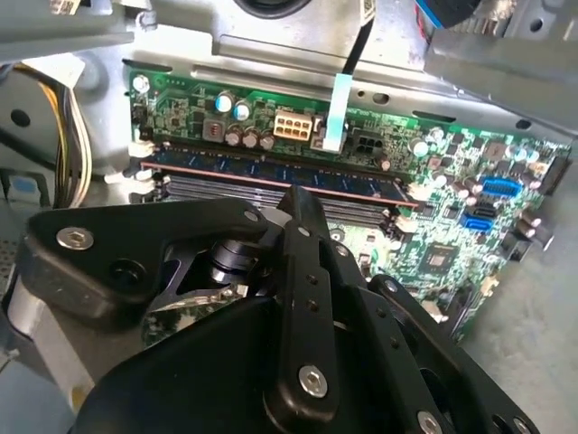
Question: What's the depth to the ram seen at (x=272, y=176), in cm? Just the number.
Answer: 17.5

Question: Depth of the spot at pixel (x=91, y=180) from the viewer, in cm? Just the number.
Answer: 21.0

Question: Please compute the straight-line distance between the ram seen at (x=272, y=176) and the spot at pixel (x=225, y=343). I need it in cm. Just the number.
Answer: 11.3

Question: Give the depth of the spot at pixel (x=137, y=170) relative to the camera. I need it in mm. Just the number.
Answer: 189

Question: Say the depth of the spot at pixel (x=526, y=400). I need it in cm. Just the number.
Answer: 21.3

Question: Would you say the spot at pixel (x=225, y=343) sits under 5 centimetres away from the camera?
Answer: No

